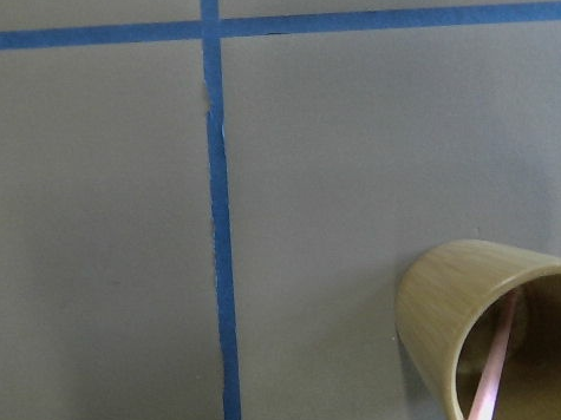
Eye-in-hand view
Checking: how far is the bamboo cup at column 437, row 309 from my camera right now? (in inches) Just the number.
8.2

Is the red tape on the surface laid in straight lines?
The tape is blue, though its lines are roughly straight.

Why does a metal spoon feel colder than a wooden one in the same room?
Metal conducts heat away from your hand faster than wood does, so it feels colder even at the same temperature.

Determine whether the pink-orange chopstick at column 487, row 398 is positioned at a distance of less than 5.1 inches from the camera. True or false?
False.

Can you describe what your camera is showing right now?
I see a plain grey surface marked with strips of blue tape, one running across the top and another running down from it. At the lower right, a tan, wood-like cup is partly in view with its open end towards me. A thin pinkish stick is inside it.

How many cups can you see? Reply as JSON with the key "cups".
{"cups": 1}

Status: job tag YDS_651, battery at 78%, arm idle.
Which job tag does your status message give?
The job tag is YDS_651.

